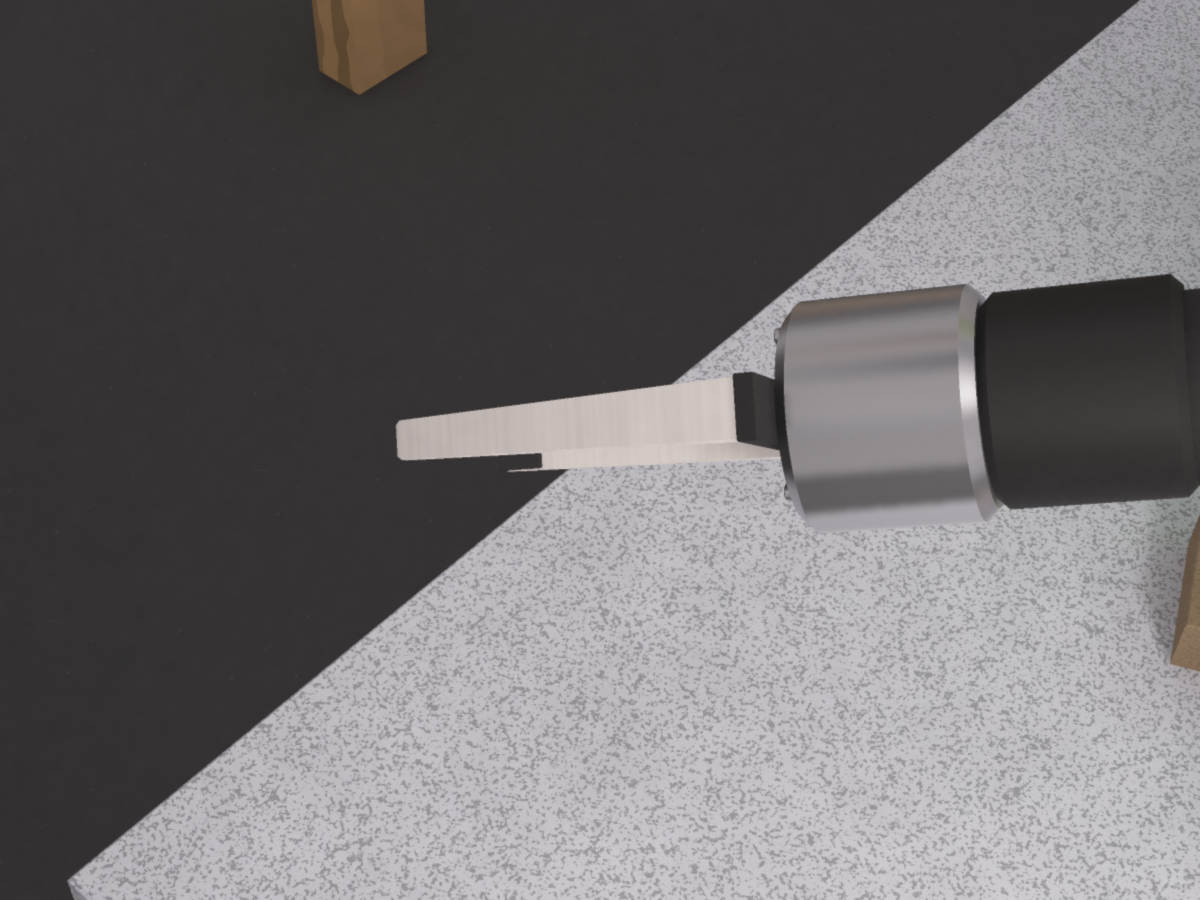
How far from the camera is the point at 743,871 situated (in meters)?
0.863

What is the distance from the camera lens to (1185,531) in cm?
100.2

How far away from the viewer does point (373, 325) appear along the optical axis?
211.4 centimetres

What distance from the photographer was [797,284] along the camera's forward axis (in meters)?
1.122

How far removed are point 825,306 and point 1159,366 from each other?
0.092 metres

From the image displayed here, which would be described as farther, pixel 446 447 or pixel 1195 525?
pixel 1195 525

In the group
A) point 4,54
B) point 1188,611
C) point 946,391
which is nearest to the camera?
point 946,391

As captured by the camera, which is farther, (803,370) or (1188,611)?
(1188,611)

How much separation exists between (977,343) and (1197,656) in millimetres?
480

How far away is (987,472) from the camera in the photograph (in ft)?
1.686

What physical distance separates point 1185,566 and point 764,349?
0.843 ft

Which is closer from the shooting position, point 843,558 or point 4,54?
point 843,558

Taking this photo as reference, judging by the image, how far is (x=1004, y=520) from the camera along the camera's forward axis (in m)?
1.004

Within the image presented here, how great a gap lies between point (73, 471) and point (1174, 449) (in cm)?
162.0

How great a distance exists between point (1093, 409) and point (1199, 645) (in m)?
0.473

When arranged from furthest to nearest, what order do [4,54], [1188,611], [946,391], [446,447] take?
[4,54] → [1188,611] → [446,447] → [946,391]

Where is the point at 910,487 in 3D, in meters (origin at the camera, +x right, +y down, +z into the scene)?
(0.083, 0.010, 0.515)

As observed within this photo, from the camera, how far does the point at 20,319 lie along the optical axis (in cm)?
210.9

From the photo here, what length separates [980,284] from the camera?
44.29 inches

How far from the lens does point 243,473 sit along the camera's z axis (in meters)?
1.966

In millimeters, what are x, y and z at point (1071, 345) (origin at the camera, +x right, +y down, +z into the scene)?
(122, -27, 499)

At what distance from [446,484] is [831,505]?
1453 mm

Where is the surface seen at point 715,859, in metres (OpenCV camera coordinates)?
(0.052, 0.184, 0.867)
